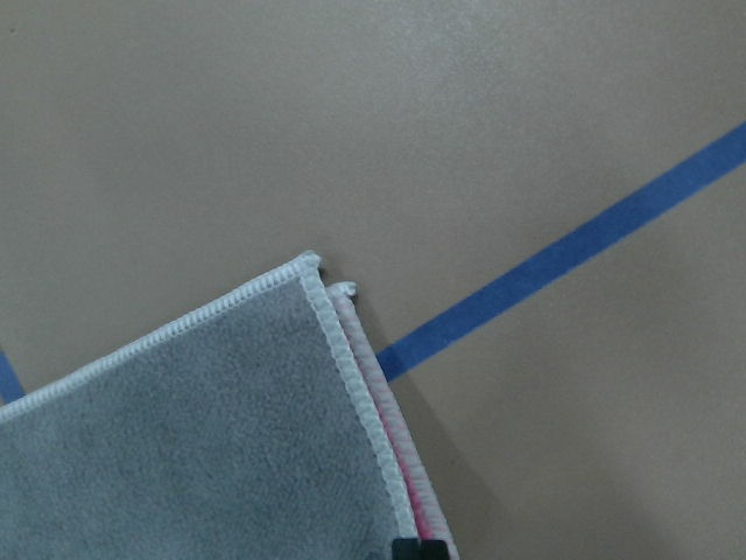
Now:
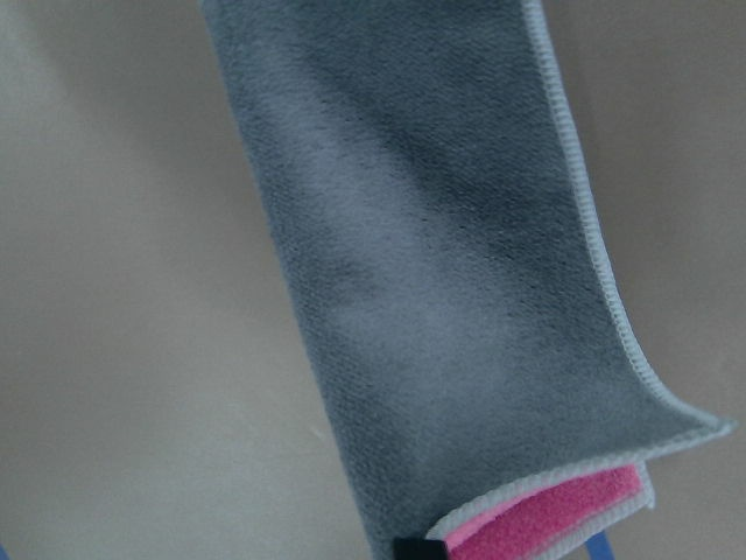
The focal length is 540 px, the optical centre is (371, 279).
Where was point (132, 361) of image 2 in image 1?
out of view
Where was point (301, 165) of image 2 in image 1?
out of view
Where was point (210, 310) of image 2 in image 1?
out of view
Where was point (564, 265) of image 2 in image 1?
out of view
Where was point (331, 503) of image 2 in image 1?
out of view
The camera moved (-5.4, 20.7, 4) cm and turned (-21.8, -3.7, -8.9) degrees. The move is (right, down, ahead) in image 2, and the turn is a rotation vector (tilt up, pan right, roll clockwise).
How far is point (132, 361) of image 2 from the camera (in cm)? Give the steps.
Match in image 1: out of view, so can't triangulate
Depth by eye ~ 28.8 cm
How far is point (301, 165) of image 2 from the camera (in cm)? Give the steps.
Match in image 1: out of view, so can't triangulate
Depth by eye ~ 20.5 cm
